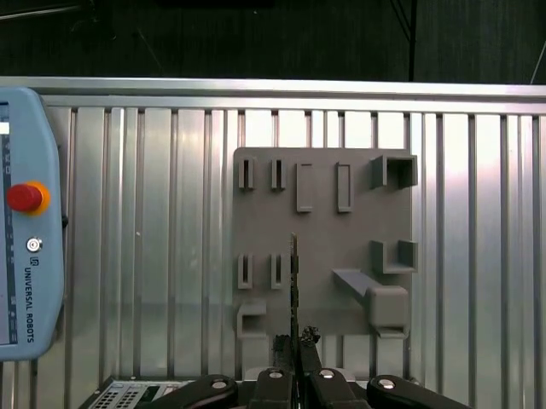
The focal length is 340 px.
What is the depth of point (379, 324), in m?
0.252
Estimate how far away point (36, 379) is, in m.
0.388
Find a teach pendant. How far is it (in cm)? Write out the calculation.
Pixel: (26, 231)
Opposite edges: (32, 89), (32, 359)
Span in the image = 359 - 89 = 270 px
Physical span ≈ 28.9 cm
Depth = focal length × physical span / span in the image = 340 × 28.9 / 270 = 36.4 cm
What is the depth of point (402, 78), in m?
1.218
